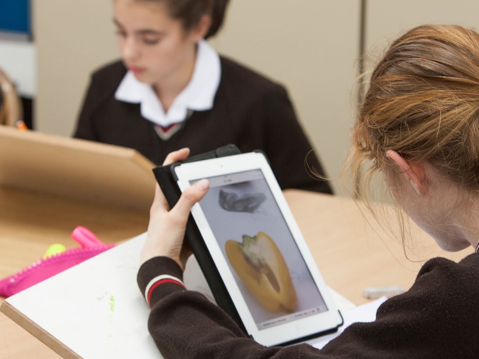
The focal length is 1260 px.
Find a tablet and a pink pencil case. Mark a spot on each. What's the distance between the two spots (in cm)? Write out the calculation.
Tablet: pixel (258, 250), depth ≈ 149.8 cm
Pink pencil case: pixel (50, 264), depth ≈ 160.1 cm
Gap across the image ≈ 26.6 cm
Depth gap = 160.1 − 149.8 = 10.3 cm
Total distance = √(gap across the image² + depth gap²) = √(26.6² + 10.3²) = 28.5 cm
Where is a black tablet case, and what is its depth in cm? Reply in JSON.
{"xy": [195, 233], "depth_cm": 145.2}
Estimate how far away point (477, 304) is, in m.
1.13
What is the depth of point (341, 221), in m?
1.95
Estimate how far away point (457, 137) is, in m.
1.21
